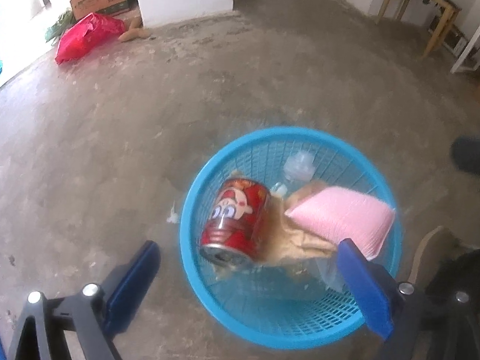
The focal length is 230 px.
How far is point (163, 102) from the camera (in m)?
0.556
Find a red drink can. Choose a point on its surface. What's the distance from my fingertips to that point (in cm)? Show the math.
Where the fingertips would meet: at (249, 240), depth: about 13.1 cm
Red drink can: at (230, 240), depth: about 20.5 cm
Ahead = object depth - fingertip depth = 20.5 - 13.1 = 7.4 cm
Right of the fingertips: about -1.8 cm
Down from the fingertips: about 2.0 cm
Distance = sqrt(ahead^2 + right^2 + down^2) = sqrt(7.4^2 + (-1.8)^2 + 2.0^2) = 7.9 cm
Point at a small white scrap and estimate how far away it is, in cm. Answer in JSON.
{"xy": [174, 218], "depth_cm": 43.1}
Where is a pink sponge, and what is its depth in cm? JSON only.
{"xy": [337, 213], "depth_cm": 21.6}
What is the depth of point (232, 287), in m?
0.276
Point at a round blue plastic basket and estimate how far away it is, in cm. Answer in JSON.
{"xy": [259, 303], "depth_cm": 27.7}
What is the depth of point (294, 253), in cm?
22.4
